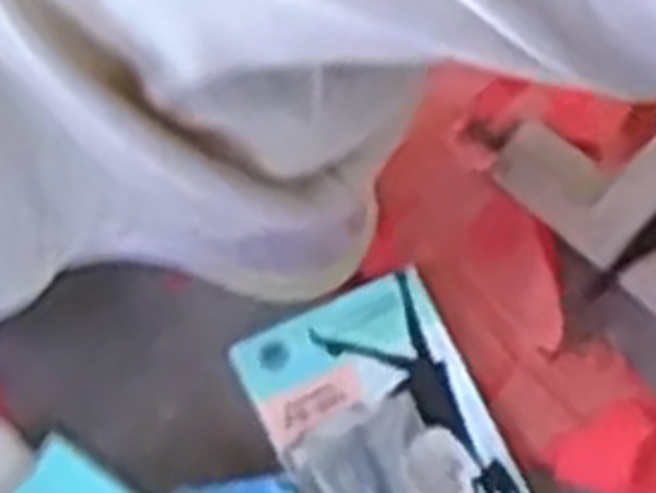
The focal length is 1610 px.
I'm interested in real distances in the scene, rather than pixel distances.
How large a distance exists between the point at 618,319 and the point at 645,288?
19 mm

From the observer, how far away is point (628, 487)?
70.9 centimetres

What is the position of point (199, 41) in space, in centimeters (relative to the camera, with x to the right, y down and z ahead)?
(-2.9, -4.5, 36.0)

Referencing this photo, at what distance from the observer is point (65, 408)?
2.341ft

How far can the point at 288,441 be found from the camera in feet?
2.30

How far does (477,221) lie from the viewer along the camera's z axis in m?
0.74

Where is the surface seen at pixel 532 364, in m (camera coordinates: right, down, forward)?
(0.091, 0.053, 0.723)

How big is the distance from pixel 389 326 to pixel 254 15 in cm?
37.7

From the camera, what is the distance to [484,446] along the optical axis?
2.305 ft

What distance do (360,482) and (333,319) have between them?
77mm

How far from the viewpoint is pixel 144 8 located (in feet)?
1.13

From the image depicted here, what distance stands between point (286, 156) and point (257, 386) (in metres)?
0.28

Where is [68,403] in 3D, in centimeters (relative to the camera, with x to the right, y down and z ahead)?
(-11.6, 7.0, 71.5)

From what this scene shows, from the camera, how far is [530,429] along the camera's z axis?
2.347ft

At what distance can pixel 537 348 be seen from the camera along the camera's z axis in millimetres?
725

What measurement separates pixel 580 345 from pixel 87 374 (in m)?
0.22

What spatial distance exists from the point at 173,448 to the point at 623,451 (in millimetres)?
199

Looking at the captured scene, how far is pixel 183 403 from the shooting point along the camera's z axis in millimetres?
709
